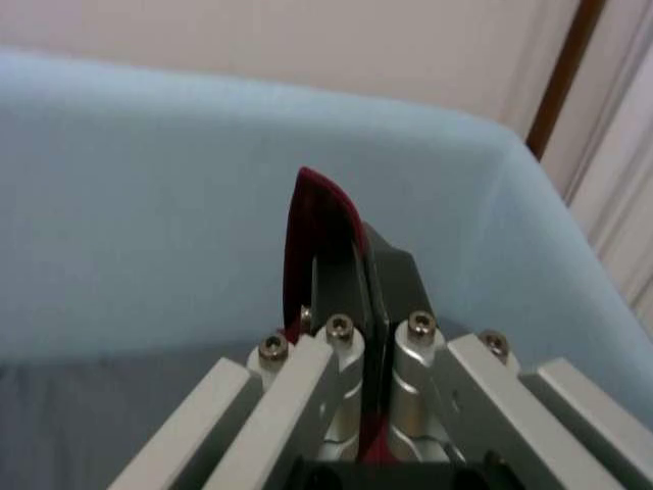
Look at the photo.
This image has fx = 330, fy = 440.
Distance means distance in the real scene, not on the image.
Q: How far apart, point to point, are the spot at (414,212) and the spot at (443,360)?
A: 56.8 cm
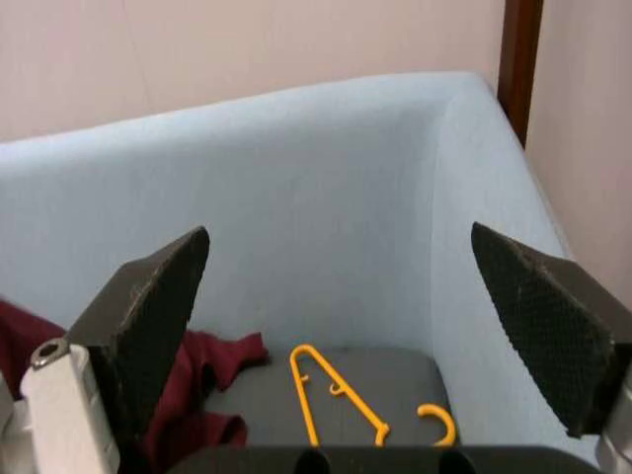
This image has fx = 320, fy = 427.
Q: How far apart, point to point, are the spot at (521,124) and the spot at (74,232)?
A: 79.8 cm
